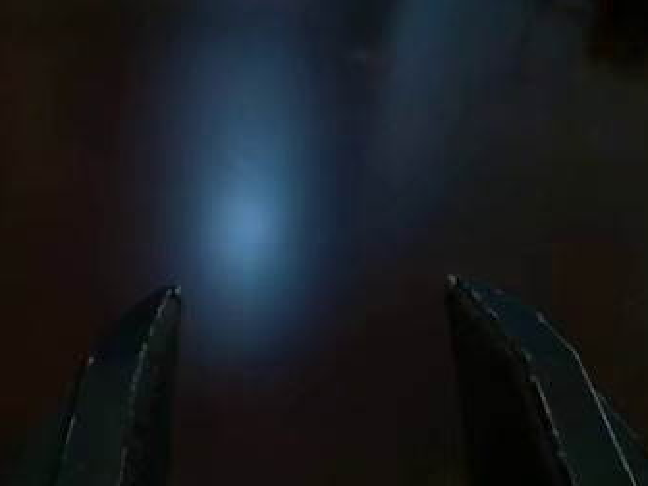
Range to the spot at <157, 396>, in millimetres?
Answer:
approx. 87 millimetres
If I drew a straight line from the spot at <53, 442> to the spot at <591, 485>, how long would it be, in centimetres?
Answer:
approx. 5.0 centimetres
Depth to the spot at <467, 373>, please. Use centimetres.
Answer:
approx. 10.2 centimetres
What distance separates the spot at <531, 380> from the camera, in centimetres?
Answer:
approx. 8.6 centimetres
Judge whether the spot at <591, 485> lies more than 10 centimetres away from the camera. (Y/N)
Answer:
N
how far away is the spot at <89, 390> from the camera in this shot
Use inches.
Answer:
approx. 3.3 inches
